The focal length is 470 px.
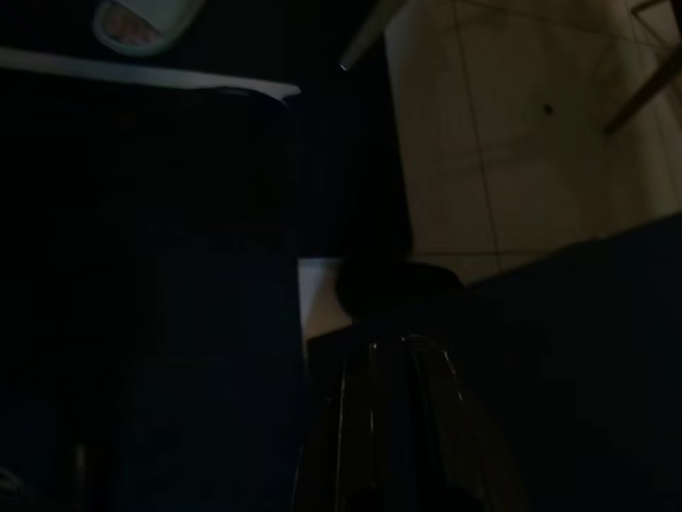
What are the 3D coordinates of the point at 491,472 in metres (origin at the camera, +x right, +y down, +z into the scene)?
(0.022, 0.031, 0.067)

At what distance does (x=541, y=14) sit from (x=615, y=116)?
11.47 inches

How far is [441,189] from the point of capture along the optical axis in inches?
34.21

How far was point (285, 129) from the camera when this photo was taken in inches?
30.22

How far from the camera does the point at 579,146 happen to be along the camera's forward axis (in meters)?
1.011

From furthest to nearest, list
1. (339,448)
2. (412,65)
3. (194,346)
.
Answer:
(412,65) > (194,346) > (339,448)

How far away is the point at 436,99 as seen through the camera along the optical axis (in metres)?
0.906

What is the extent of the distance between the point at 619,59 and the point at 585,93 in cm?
17.7

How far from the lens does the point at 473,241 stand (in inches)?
34.34

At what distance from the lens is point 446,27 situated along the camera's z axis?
95.4 centimetres

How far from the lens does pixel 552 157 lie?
3.207 feet

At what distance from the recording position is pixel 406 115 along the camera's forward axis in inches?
34.37

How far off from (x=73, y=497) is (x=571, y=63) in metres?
1.229

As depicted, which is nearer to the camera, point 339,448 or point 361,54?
point 339,448

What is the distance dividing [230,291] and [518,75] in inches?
30.07

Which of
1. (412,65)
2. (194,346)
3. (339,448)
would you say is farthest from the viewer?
(412,65)

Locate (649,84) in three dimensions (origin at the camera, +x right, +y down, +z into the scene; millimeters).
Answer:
(618, -344, 916)

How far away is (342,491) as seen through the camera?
0.066 m

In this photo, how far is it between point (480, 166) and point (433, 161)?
0.107 metres

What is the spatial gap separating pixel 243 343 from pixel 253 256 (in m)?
0.130

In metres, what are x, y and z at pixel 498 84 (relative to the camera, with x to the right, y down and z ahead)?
(0.331, -0.360, 0.967)

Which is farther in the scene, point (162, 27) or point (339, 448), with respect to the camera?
point (162, 27)

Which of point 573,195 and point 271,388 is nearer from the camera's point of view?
point 271,388
